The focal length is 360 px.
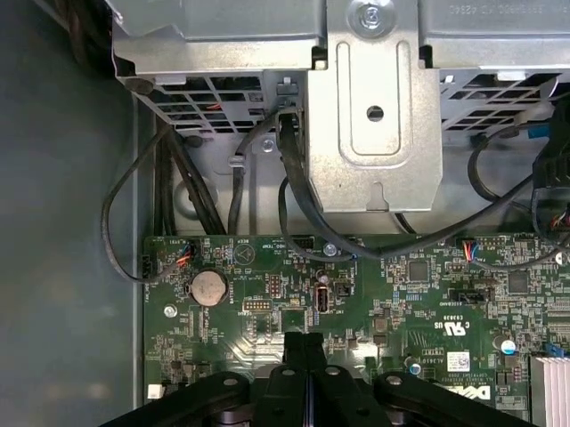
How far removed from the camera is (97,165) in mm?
164

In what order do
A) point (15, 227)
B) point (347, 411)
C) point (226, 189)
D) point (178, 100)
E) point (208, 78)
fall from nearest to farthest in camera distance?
point (347, 411), point (15, 227), point (208, 78), point (178, 100), point (226, 189)

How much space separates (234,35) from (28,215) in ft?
0.316

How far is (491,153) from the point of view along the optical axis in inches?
8.82

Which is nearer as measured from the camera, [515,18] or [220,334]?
[515,18]

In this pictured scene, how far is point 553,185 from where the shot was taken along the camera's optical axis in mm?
153

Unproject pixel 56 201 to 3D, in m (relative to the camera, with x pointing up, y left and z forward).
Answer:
(0.006, 0.087, 0.134)

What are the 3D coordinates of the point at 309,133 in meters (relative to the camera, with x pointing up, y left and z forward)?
(0.030, -0.010, 0.128)

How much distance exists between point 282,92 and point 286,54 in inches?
0.88

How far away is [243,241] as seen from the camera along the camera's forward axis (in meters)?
0.209

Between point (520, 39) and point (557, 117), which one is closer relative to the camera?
point (520, 39)

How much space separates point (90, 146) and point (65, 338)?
0.082m

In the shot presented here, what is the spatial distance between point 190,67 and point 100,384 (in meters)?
0.149

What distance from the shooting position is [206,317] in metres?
0.207

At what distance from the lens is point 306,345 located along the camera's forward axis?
0.140 m

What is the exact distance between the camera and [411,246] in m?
0.198

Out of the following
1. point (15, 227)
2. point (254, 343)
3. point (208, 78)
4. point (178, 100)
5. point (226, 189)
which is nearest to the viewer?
point (15, 227)

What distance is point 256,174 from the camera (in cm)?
22.5

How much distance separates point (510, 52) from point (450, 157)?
0.099 m

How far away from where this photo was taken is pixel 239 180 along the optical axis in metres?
0.225

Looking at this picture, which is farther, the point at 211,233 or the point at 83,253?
the point at 211,233

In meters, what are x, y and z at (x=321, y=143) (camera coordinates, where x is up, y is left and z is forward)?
(0.027, -0.014, 0.128)

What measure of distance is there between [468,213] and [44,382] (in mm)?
232
